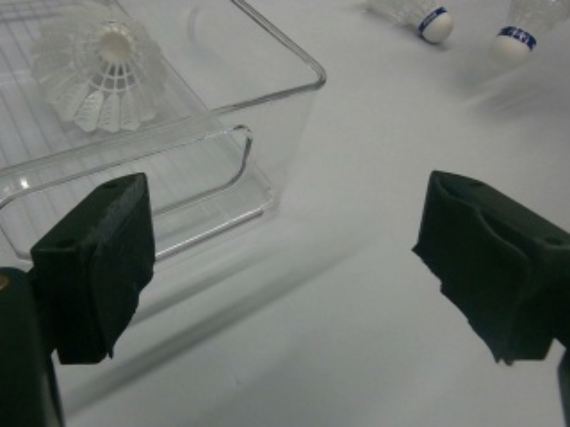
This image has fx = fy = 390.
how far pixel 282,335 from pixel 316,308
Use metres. approximately 0.020 meters
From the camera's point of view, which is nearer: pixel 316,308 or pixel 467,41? pixel 316,308
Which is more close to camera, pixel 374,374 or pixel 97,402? pixel 97,402
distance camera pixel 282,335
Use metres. approximately 0.162 meters
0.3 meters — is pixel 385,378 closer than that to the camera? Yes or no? yes
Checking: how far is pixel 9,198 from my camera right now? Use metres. approximately 0.097 meters
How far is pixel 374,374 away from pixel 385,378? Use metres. approximately 0.005 meters
